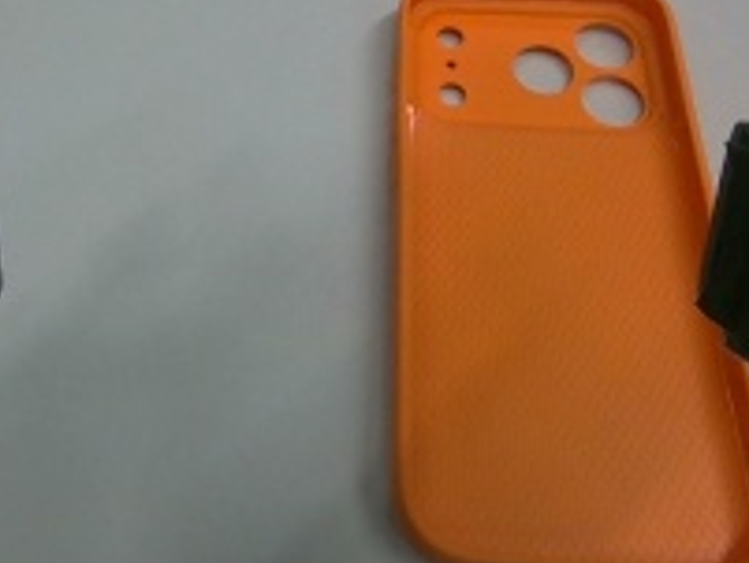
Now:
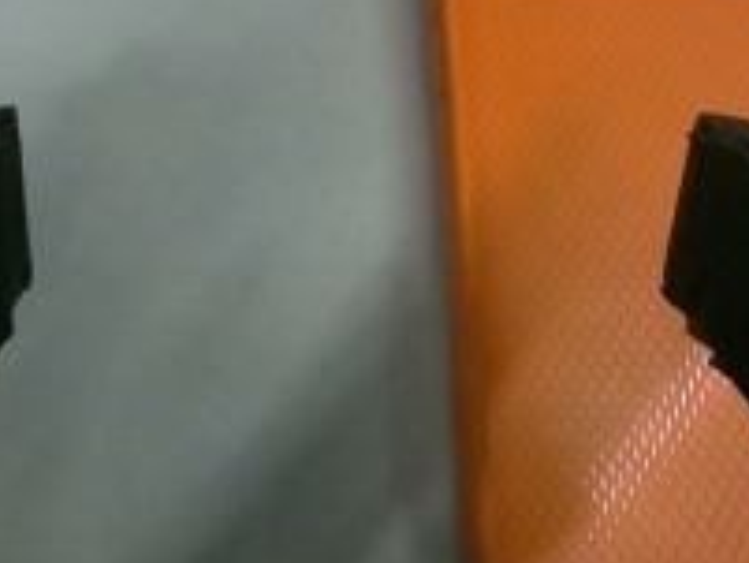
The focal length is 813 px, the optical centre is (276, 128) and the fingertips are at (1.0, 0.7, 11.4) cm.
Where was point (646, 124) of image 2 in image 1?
[551, 225]
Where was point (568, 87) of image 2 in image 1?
[491, 192]
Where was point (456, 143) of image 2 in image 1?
[404, 222]
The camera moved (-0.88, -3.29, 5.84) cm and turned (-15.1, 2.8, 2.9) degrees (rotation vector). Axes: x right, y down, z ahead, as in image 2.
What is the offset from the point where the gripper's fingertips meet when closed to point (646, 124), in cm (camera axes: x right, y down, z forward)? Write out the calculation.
Match in image 1: (551, 225)
Lens distortion: small
Corrected for the turn = (551, 225) rotated by (15.1, -2.8, -2.9) degrees = (508, -3)
Parallax in x = 508 − 646 = -138 px
Pixels from centre = 508 − 276 = 232 px
Depth = (focal length × move right − pixels from centre × move ahead) ÷ parallax = (813 × (-0.88) − 232 × 5.84) ÷ (-138) = (-715.44 − 1354.88) ÷ (-138) = -2070.32 ÷ (-138) = 15.0 cm
Right of the camera = (x − centre x) × depth ÷ focal length = (646 − 276) × 15.0 ÷ 813 = 6.8 cm
Down from the camera = (y − centre y) × depth ÷ focal length = (124 − 128) × 15.0 ÷ 813 = -0.1 cm
Offset = (right, down, depth) − fingertips = (6.8, -0.1, 15.0) − (1.0, 0.7, 11.4) = (5.8, -0.8, 3.6) cm
Between the fingers? no
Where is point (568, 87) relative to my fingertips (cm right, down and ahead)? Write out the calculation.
Match in image 1: (491, 192)
Lens distortion: small
Corrected for the turn = (491, 192) rotated by (15.1, -2.8, -2.9) degrees = (449, -34)
Parallax in y = -34 − 87 = -121 px
Pixels from centre = -34 − 128 = -162 px
Depth = (focal length × move down − pixels from centre × move ahead) ÷ parallax = (813 × (-3.29) − (-162) × 5.84) ÷ (-121) = (-2674.77 − (-946.08)) ÷ (-121) = -1728.69 ÷ (-121) = 14.3 cm
Right of the camera = (x − centre x) × depth ÷ focal length = (568 − 276) × 14.3 ÷ 813 = 5.1 cm
Down from the camera = (y − centre y) × depth ÷ focal length = (87 − 128) × 14.3 ÷ 813 = -0.7 cm
Offset = (right, down, depth) − fingertips = (5.1, -0.7, 14.3) − (1.0, 0.7, 11.4) = (4.1, -1.4, 2.9) cm
Between the fingers? no
